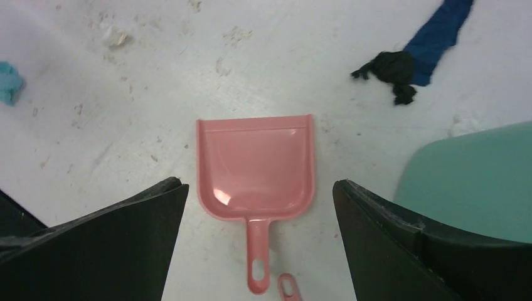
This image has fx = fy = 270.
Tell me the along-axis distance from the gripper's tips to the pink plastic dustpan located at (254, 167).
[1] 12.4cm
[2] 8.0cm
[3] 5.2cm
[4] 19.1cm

[1] 12.4cm

